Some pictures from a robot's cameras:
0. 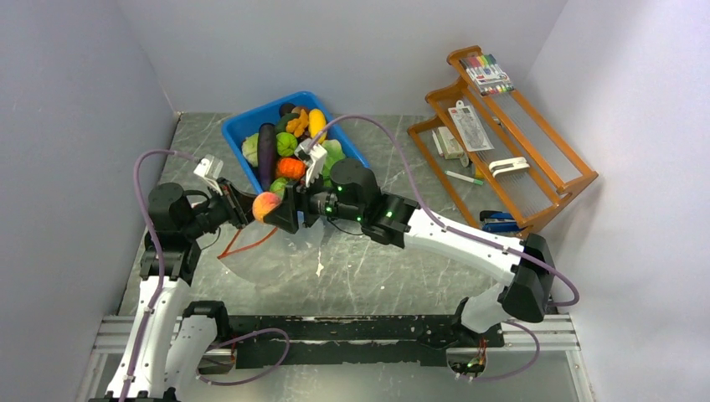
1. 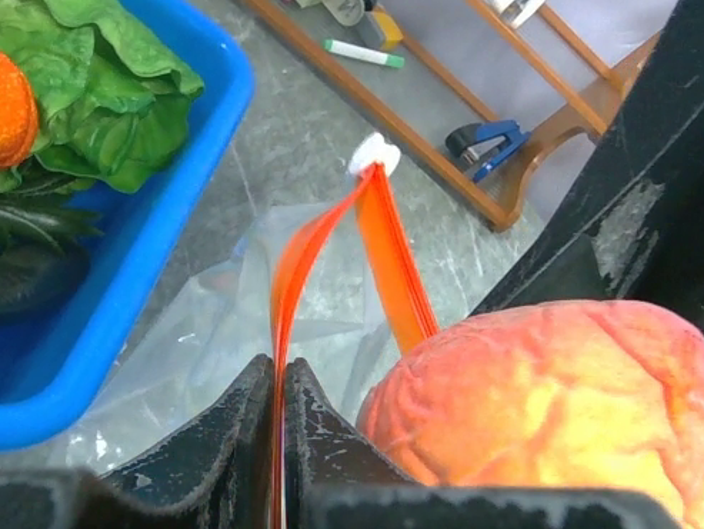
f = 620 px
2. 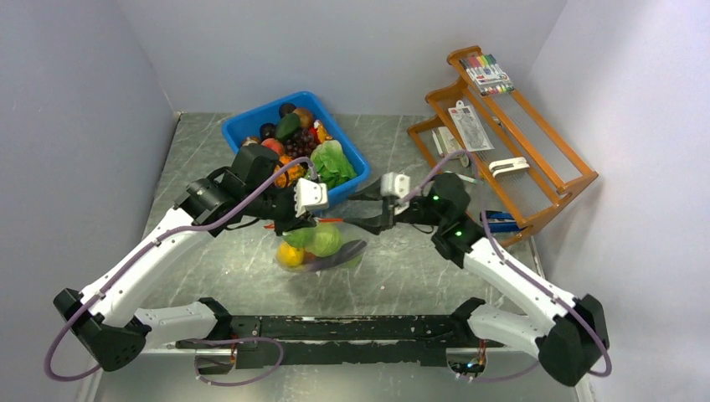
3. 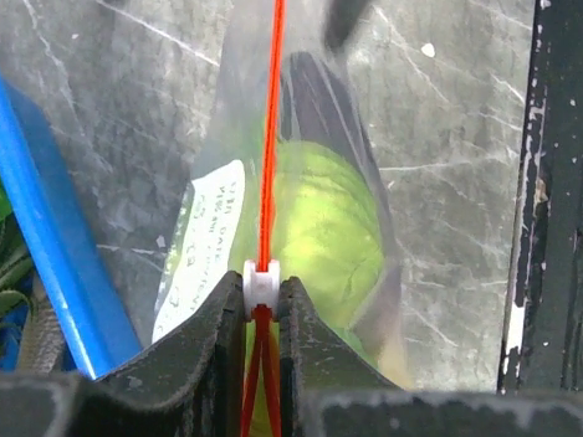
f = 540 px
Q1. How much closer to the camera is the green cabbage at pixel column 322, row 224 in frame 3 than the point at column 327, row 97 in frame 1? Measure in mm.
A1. 487

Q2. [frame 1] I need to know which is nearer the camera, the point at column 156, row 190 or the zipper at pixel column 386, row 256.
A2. zipper at pixel column 386, row 256

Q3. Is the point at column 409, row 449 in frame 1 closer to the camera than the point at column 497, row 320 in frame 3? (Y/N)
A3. Y

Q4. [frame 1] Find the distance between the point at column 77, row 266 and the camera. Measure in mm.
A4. 367

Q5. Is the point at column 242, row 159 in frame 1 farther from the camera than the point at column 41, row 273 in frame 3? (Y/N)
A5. Y

